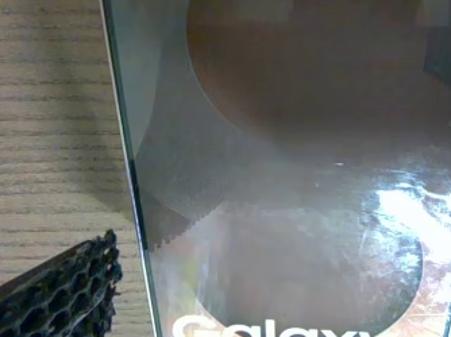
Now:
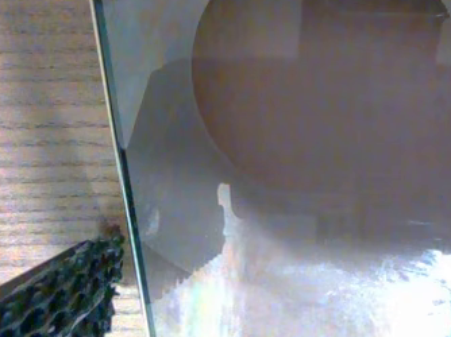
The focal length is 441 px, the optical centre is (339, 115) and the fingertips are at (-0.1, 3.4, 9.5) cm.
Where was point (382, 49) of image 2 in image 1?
[359, 14]
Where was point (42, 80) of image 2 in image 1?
[46, 39]
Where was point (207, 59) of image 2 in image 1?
[201, 23]
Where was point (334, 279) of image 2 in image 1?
[313, 222]
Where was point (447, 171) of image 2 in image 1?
[413, 126]
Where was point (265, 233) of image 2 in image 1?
[252, 183]
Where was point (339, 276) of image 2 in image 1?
[317, 219]
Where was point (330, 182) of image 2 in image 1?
[310, 135]
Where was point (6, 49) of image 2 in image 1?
[12, 9]
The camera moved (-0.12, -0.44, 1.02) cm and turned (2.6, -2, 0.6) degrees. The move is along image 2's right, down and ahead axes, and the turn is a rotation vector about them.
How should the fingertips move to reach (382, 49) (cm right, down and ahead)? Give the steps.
Match in image 1: (359, 14)
Lens distortion: small
Without the rotation = (359, 14) rotated by (-2.6, 2, -0.6) degrees = (373, 34)
Parallax in y = 34 - 49 = -15 px
Pixels from centre = 34 - 115 = -81 px
Depth = (focal length * move down - pixels from centre * move ahead) / parallax = (441 * (-0.44) - (-81) * 1.02) / (-15) = (-194.04 - (-82.62)) / (-15) = -111.42 / (-15) = 7.4 cm
Right of the camera = (x - centre x) * depth / focal length = (382 - 339) * 7.4 / 441 = 0.7 cm
Down from the camera = (y - centre y) * depth / focal length = (49 - 115) * 7.4 / 441 = -1.1 cm
From the fingertips = (right, down, depth) - fingertips = (0.7, -1.1, 7.4) - (-0.1, 3.4, 9.5) = (0.8, -4.5, -2.1) cm
Between the fingers? no
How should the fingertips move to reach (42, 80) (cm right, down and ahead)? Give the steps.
Match in image 1: (46, 39)
Lens distortion: small
Without the rotation = (46, 39) rotated by (-2.6, 2, -0.6) degrees = (69, 64)
Parallax in x = 69 - 42 = 27 px
Pixels from centre = 69 - 339 = -270 px
Depth = (focal length * move right - pixels from centre * move ahead) / parallax = (441 * (-0.12) - (-270) * 1.02) / 27 = (-52.92 - (-275.4)) / 27 = 222.48 / 27 = 8.2 cm
Right of the camera = (x - centre x) * depth / focal length = (42 - 339) * 8.2 / 441 = -5.5 cm
Down from the camera = (y - centre y) * depth / focal length = (80 - 115) * 8.2 / 441 = -0.7 cm
From the fingertips = (right, down, depth) - fingertips = (-5.5, -0.7, 8.2) - (-0.1, 3.4, 9.5) = (-5.4, -4.1, -1.3) cm
Between the fingers? no
